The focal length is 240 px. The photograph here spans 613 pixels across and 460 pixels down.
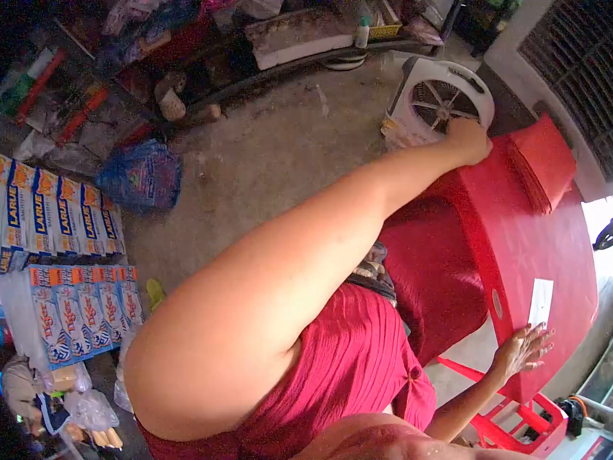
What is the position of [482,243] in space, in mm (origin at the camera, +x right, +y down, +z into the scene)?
(332, 23, 358)

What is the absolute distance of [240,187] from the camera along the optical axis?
93.4 centimetres

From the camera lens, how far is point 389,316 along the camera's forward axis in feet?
0.67

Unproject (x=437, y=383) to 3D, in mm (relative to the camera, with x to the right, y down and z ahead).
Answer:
(599, 724, 809)

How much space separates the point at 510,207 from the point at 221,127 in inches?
44.34

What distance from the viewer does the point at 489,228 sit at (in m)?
0.33

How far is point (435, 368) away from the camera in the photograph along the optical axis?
31.14 inches

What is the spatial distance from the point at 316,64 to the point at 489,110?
2.558ft

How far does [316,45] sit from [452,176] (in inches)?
35.60

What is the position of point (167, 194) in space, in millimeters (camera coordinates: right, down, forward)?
(-604, -156, 888)

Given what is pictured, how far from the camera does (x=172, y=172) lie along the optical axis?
902mm

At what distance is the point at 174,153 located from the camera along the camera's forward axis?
92.9cm

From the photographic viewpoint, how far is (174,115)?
2.813ft

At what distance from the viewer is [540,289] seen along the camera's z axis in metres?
0.30

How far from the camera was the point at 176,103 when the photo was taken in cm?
84.2
